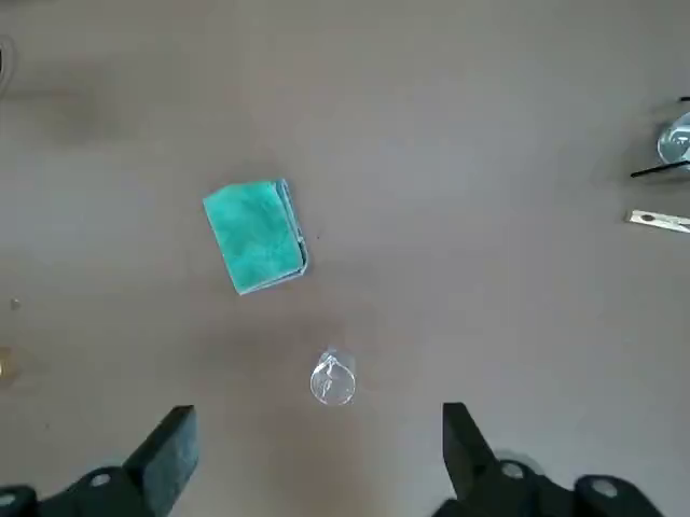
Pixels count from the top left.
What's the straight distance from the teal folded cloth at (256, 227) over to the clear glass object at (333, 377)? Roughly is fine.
247 mm
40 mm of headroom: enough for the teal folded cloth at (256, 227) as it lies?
yes
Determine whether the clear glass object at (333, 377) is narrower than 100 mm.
yes
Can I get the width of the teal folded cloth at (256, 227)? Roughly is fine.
113 mm
